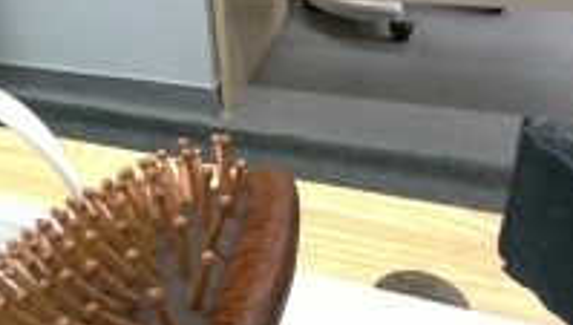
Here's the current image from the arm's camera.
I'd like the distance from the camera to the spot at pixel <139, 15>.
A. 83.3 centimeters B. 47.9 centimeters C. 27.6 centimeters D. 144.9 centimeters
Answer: D. 144.9 centimeters
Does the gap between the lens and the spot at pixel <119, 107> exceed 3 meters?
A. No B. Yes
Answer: A. No
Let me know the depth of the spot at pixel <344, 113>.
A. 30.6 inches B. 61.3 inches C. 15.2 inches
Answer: B. 61.3 inches
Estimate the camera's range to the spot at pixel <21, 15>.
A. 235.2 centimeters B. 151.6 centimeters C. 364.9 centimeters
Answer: B. 151.6 centimeters
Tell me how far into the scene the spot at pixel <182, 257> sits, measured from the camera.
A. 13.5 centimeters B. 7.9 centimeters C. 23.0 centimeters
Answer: A. 13.5 centimeters
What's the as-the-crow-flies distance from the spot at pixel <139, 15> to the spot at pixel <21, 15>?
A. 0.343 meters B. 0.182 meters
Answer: A. 0.343 meters
